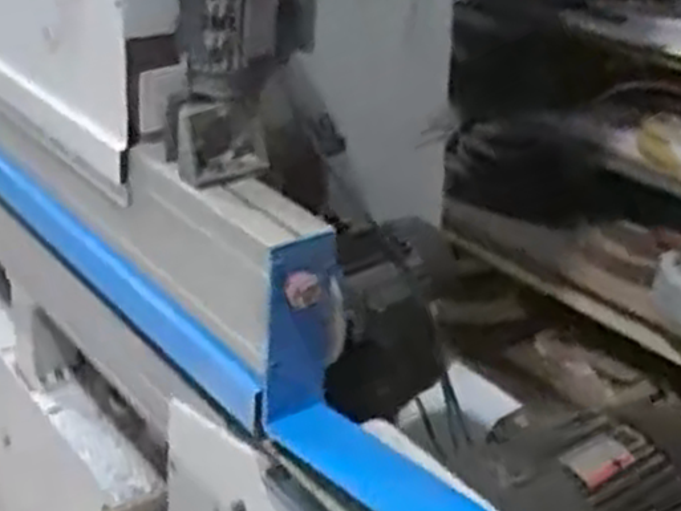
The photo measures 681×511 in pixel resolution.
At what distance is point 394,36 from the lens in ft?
4.631

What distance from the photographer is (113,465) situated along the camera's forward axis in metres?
1.506

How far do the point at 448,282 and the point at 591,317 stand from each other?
388 mm

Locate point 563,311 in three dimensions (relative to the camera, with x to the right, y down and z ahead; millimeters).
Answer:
(541, 130, 2569)

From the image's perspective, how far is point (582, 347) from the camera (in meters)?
2.589

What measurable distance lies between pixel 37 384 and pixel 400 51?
2.633 feet

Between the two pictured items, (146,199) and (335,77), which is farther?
(335,77)

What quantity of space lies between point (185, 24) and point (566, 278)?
164.0 centimetres

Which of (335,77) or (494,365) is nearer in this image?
(335,77)

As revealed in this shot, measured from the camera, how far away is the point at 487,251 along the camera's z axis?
265.6 cm

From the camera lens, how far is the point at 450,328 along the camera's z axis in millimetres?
2742

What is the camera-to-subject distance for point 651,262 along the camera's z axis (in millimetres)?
2409

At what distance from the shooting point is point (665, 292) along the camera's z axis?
235.9cm

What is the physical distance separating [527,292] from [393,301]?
1.506 meters

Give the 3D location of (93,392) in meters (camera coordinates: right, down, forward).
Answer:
(-0.395, 0.216, 1.615)

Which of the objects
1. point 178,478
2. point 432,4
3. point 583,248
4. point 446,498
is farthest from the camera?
point 583,248

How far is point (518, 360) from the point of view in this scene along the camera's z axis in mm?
2696

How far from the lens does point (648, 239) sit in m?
2.397

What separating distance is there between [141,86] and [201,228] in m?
0.193

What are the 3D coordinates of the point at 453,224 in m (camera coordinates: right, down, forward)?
(0.296, -0.087, 2.739)

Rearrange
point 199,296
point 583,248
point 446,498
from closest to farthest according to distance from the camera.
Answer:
point 446,498 → point 199,296 → point 583,248

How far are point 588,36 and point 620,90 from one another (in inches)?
5.96

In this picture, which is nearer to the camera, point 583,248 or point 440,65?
point 440,65
